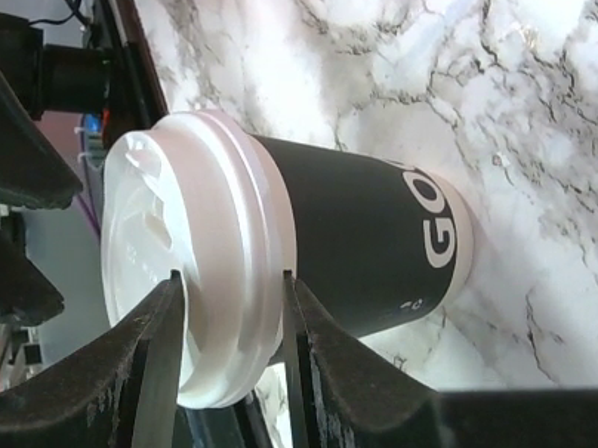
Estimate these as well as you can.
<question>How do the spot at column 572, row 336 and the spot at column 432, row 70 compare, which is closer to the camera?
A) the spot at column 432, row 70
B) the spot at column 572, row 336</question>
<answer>B)</answer>
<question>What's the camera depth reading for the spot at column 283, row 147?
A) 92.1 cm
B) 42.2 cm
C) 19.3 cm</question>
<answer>C)</answer>
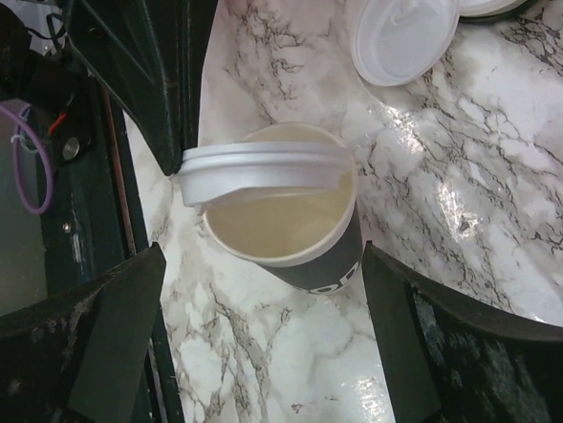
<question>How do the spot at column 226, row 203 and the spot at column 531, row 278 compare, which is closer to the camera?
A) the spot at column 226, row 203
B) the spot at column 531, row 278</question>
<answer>A)</answer>
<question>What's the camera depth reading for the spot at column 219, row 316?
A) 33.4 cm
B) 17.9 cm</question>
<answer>A)</answer>
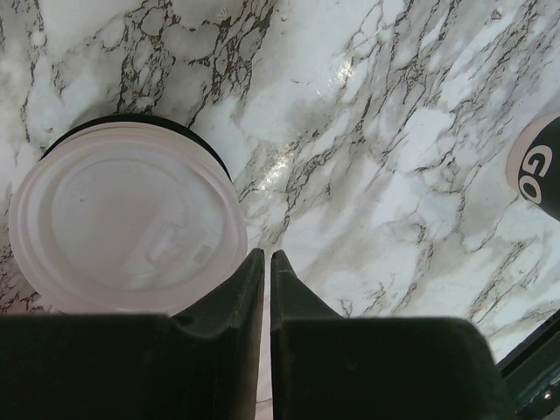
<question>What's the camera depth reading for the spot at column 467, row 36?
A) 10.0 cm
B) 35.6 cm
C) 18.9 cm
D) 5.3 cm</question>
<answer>C)</answer>
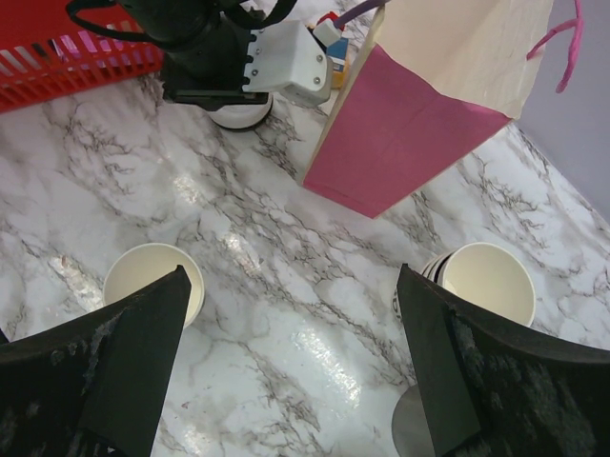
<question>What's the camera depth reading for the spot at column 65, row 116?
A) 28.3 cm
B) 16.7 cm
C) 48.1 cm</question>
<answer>C)</answer>
